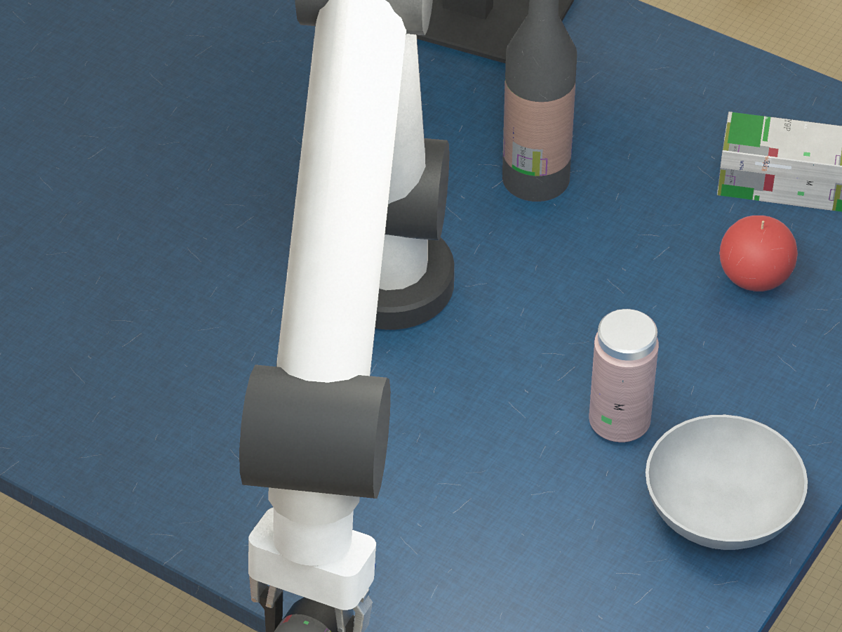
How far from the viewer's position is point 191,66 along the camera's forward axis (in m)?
2.84

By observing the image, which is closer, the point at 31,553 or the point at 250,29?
the point at 250,29

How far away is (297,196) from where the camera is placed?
81.80 inches

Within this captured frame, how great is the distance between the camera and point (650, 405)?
243.4 centimetres

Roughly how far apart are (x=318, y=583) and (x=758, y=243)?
0.70 meters

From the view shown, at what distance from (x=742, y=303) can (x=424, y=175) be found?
0.39m

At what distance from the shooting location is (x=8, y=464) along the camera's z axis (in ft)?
8.01

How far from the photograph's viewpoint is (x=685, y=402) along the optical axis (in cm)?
249.2

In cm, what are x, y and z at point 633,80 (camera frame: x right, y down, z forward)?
(24.9, -27.5, 282.2)

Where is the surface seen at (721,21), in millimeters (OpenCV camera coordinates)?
(529, -518, 4253)

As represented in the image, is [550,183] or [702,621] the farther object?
[550,183]

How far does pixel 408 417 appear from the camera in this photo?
2480mm

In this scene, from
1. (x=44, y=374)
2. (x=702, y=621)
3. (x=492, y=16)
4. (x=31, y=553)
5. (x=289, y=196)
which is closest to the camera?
(x=702, y=621)

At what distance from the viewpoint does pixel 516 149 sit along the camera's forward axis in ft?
8.67

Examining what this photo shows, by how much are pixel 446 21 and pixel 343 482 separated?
1009 mm

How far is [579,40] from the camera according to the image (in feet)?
9.41

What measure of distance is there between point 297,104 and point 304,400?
862 millimetres
